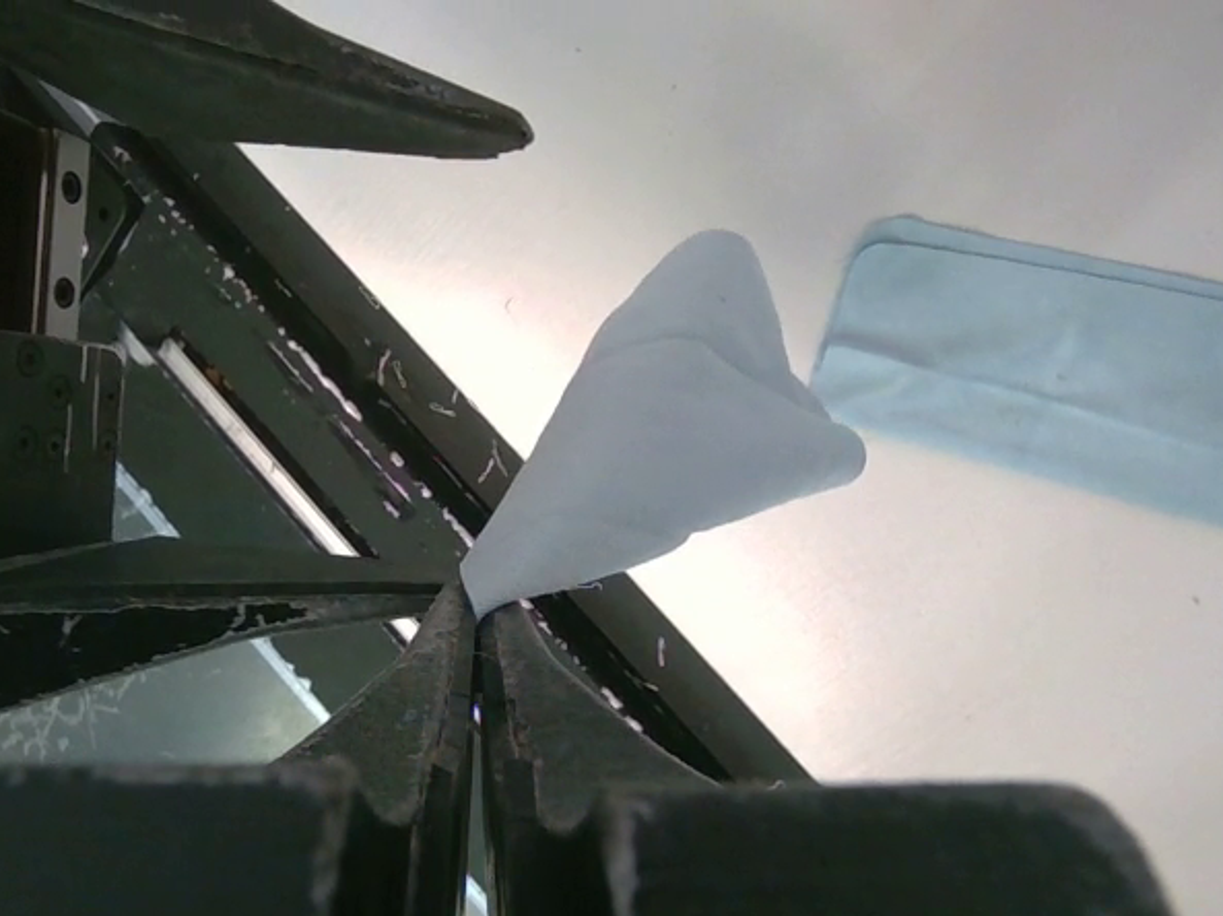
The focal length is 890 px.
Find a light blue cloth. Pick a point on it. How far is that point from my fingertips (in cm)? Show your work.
Where the fingertips would meet: pixel (474, 598), depth ≈ 14.9 cm
Light blue cloth: pixel (1125, 380), depth ≈ 26.8 cm
Ahead = object depth − fingertip depth = 26.8 − 14.9 = 11.9 cm
Right of the fingertips ≈ 19.7 cm
Down from the fingertips ≈ -5.2 cm
Distance = √(ahead² + right² + down²) = √(11.9² + 19.7² + (-5.2)²) = 23.6 cm
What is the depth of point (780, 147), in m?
0.29
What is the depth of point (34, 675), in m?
0.12
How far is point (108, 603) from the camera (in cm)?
12.7
